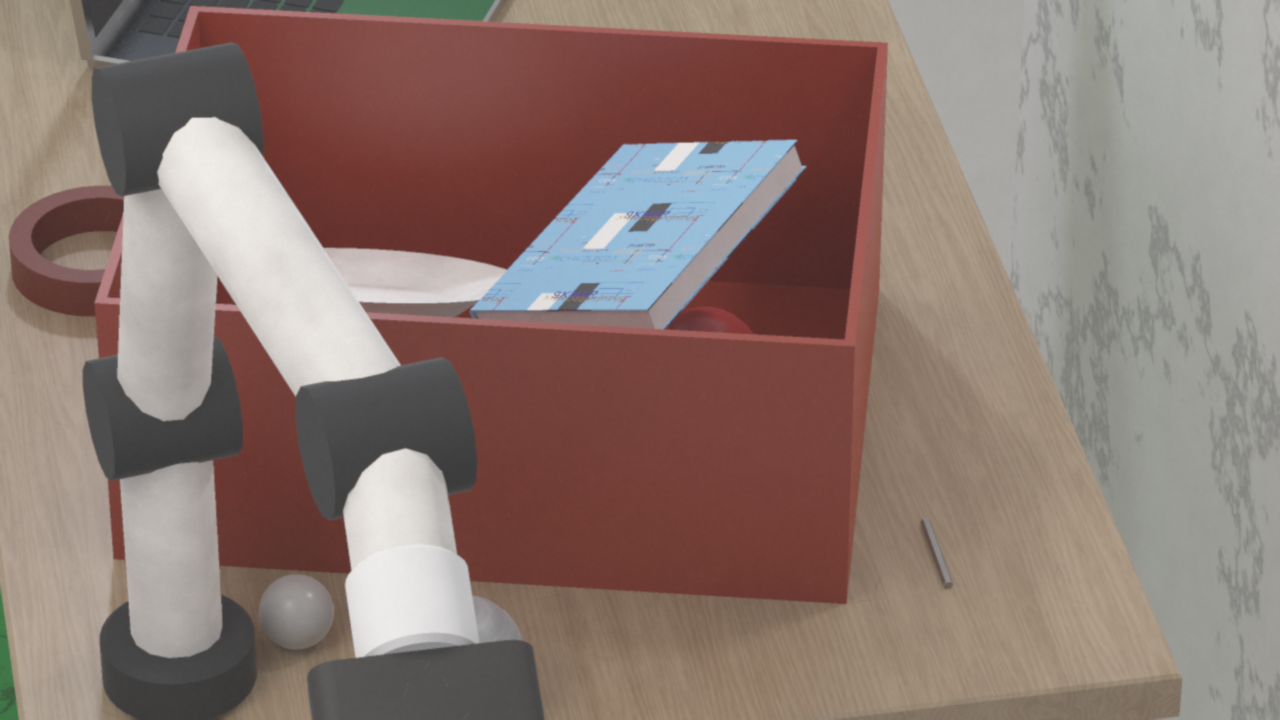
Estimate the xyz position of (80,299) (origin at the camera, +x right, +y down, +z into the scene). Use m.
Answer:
(-0.325, -0.035, 2.972)

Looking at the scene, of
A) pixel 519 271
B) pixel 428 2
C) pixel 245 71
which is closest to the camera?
pixel 245 71

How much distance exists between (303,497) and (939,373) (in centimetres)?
40.1

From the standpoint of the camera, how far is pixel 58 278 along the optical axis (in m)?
2.97

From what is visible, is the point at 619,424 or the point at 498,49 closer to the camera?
the point at 619,424

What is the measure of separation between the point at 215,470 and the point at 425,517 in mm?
483

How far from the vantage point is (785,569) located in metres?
2.75

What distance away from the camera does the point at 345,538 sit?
2.77 meters

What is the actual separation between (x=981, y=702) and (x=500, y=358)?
31.1 centimetres

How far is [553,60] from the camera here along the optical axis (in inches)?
115.22

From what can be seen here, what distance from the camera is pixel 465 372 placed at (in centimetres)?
269.5

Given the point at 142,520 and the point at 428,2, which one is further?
the point at 428,2

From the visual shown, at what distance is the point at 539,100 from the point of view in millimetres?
2943

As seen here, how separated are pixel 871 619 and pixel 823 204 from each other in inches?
12.44

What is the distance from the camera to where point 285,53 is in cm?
294.2

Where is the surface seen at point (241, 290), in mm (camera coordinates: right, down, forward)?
(-184, -32, 2361)

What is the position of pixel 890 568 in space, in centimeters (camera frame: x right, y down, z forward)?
(13.6, 11.3, 278.5)

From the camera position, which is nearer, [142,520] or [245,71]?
[245,71]

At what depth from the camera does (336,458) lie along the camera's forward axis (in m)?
2.29

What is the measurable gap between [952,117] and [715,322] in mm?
1934

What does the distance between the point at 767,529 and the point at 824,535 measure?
3.1 centimetres

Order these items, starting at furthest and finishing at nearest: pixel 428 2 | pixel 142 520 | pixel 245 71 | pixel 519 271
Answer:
1. pixel 428 2
2. pixel 519 271
3. pixel 142 520
4. pixel 245 71

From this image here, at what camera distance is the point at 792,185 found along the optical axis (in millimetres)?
2960
